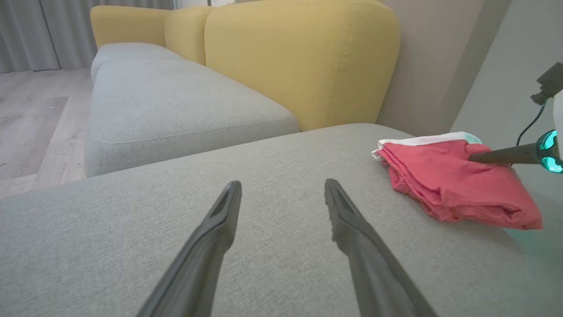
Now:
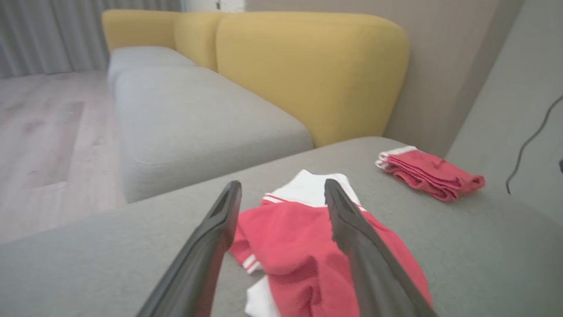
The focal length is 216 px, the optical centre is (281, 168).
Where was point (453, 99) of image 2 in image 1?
[447, 84]
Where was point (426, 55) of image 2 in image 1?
[418, 39]
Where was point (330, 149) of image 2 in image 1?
[315, 131]
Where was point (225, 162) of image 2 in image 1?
[200, 145]
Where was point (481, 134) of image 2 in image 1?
[476, 125]
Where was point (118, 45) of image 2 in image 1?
[106, 41]
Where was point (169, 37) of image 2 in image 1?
[160, 35]
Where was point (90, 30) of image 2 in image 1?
[79, 27]
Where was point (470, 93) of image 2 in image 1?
[464, 80]
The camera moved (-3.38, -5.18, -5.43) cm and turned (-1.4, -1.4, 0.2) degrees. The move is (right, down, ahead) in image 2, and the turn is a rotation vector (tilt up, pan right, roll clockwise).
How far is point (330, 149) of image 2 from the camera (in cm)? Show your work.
Same point in image 1: (315, 131)
Lens distortion: small
Without the rotation = (315, 131) rotated by (1.4, 1.4, -0.2) degrees = (320, 125)
Parallax in y = 125 - 149 = -24 px
Pixels from centre = 125 - 168 = -43 px
Depth = (focal length · move down - pixels from centre · move ahead) / parallax = (216 · (-5.18) - (-43) · (-5.43)) / (-24) = (-1118.88 - 233.49) / (-24) = -1352.37 / (-24) = 56.3 cm
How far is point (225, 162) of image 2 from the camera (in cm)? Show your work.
Same point in image 1: (200, 145)
Lens distortion: small
Without the rotation = (200, 145) rotated by (1.4, 1.4, -0.2) degrees = (206, 140)
Parallax in y = 140 - 162 = -22 px
Pixels from centre = 140 - 168 = -28 px
Depth = (focal length · move down - pixels from centre · move ahead) / parallax = (216 · (-5.18) - (-28) · (-5.43)) / (-22) = (-1118.88 - 152.04) / (-22) = -1270.92 / (-22) = 57.8 cm
